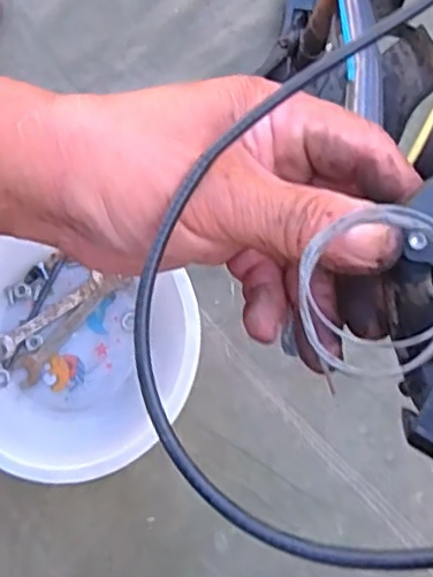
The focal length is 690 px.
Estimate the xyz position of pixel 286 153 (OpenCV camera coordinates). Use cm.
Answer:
(2.4, -4.8, 24.0)

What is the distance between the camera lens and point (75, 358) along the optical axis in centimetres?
73.8

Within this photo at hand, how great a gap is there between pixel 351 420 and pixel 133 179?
1.957ft

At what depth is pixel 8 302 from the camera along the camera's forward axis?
73.3cm

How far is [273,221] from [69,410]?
1.853 ft

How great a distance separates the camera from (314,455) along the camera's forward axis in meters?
0.75

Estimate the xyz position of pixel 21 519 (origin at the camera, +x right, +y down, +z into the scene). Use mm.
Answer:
(-195, 219, 723)

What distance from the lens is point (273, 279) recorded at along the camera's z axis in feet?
0.89

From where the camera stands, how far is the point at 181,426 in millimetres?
735

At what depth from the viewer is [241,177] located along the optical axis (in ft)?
0.71

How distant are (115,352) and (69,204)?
526mm

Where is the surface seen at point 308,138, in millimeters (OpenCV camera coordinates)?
(31, -52, 234)

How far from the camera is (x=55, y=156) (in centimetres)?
22.7

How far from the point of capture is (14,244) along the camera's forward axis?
28.99 inches

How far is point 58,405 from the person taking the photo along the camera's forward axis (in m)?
0.73
